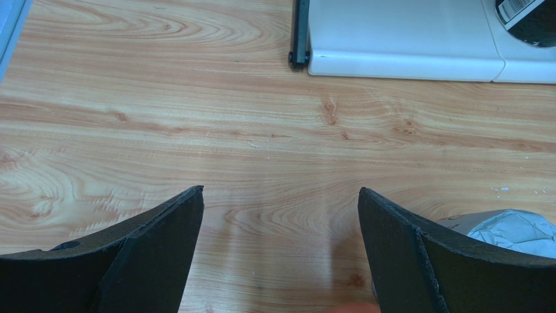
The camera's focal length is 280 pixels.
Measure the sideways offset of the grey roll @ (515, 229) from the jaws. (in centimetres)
right 14.3 cm

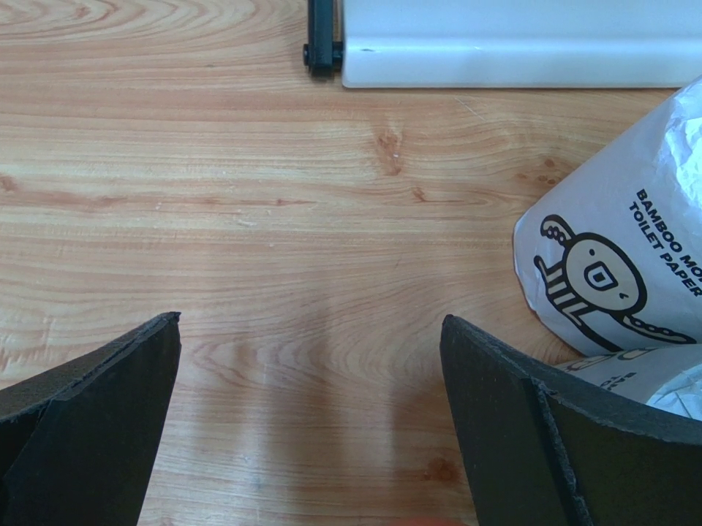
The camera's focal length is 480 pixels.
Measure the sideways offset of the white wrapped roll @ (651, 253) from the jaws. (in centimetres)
right 11.7 cm

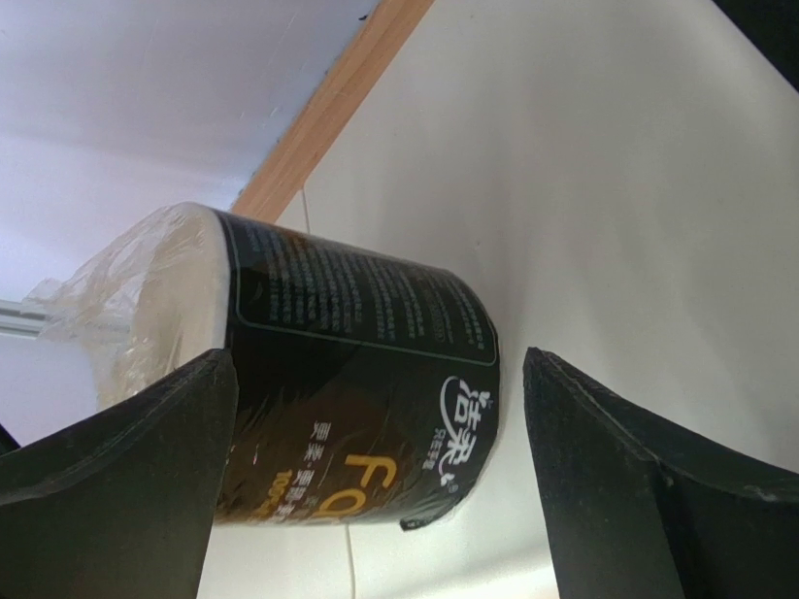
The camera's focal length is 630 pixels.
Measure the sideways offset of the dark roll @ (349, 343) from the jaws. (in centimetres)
left 0.8 cm

